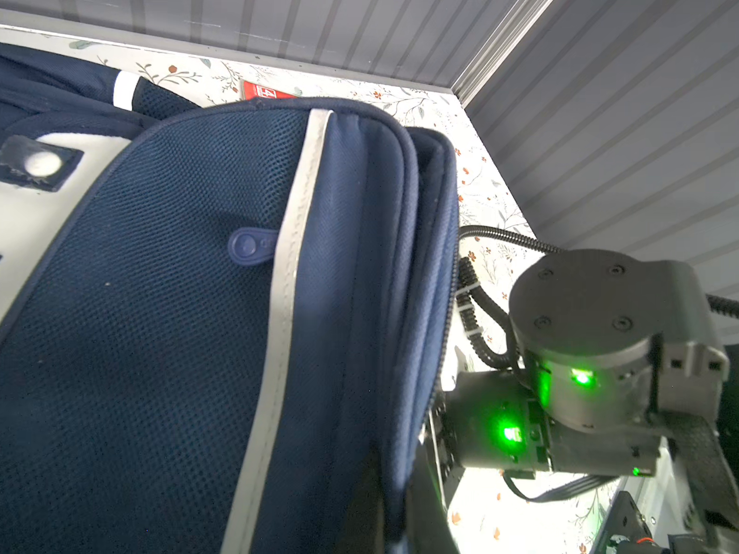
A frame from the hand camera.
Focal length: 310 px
### Guess how far point (202, 25) is from the lens. Reply in plain English.
It's 399 mm away.

### Estimate the depth separation of point (656, 87) relative to point (509, 382). Reply in plain English.
About 273 mm.

### Work out how far point (701, 147) is from the camera's viewpoint. Reply in plain English.
436 mm from the camera.

